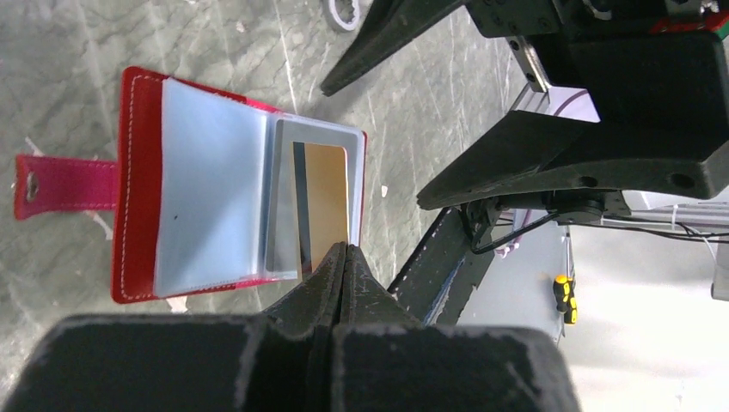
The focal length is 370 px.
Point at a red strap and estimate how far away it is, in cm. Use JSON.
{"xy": [62, 184], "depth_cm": 14.2}
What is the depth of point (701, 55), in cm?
11.0
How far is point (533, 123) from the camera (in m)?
0.18
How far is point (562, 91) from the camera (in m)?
0.65
